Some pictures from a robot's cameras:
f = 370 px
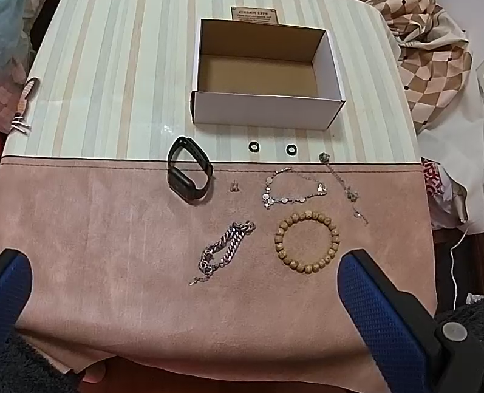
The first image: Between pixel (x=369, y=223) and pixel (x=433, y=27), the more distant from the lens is pixel (x=433, y=27).
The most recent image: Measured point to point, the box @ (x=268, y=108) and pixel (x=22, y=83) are 17 inches apart.
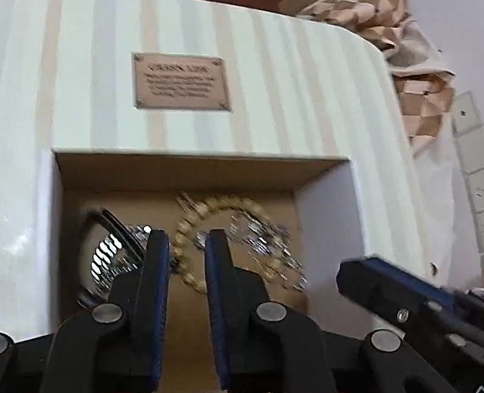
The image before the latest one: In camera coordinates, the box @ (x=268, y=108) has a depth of 17 inches.
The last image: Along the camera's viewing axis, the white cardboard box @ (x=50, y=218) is 6 inches out.
